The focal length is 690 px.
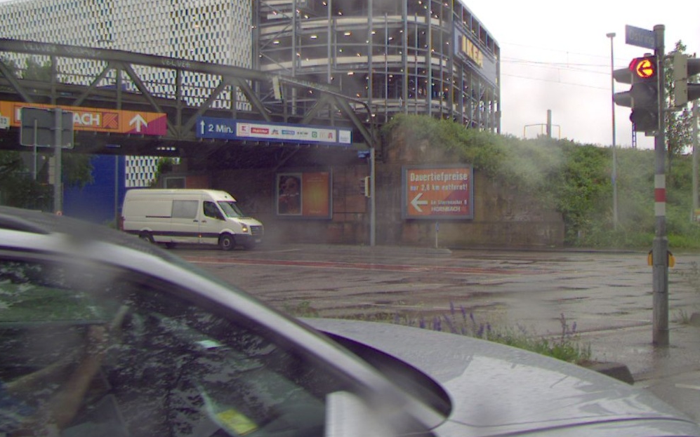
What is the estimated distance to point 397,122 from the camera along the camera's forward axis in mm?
38847

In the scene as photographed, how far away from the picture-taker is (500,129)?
4363 cm

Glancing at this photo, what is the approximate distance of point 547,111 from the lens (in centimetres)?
4612

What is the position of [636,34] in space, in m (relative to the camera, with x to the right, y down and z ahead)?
(3.17, -1.97, 7.69)

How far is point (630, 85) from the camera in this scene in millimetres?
7818

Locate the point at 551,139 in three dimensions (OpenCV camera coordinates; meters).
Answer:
(13.05, -4.97, 45.19)

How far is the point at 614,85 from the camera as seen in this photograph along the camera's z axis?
26.1 feet

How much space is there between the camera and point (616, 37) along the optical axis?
25.5 ft

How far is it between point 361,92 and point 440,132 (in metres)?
41.8

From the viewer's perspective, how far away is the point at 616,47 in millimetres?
7919

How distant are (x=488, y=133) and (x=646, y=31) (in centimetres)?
3320

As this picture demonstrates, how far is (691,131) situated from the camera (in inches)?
1476

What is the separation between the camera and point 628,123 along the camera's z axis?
7.90 m

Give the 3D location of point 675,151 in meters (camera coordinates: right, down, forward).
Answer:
(20.67, -4.10, 44.52)

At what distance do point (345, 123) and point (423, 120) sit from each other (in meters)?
4.32
